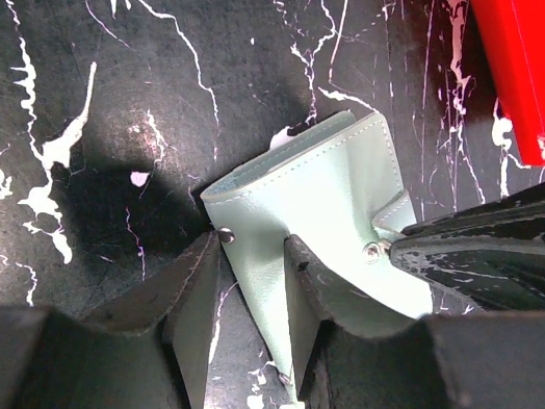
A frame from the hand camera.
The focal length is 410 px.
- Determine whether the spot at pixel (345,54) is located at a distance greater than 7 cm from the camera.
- Yes
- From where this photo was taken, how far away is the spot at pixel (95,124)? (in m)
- The spot at pixel (95,124) sits about 0.126 m away.
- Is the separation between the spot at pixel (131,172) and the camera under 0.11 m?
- No
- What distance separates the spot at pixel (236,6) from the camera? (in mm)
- 140 mm, roughly.
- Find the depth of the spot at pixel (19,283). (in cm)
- Somewhere near 12.5 cm.
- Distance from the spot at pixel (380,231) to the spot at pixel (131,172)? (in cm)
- 9.8 cm or so.
